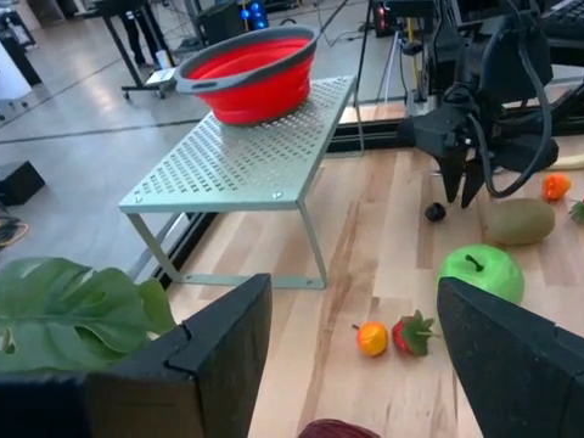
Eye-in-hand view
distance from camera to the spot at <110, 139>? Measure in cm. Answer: About 353.1 cm.
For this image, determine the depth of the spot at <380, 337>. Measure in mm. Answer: About 362 mm.
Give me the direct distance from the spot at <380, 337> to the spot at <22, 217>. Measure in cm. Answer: About 308.3 cm.
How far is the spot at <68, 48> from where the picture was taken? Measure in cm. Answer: About 563.1 cm.
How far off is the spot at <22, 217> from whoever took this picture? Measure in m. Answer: About 2.784 m.
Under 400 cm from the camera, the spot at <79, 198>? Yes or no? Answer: Yes.
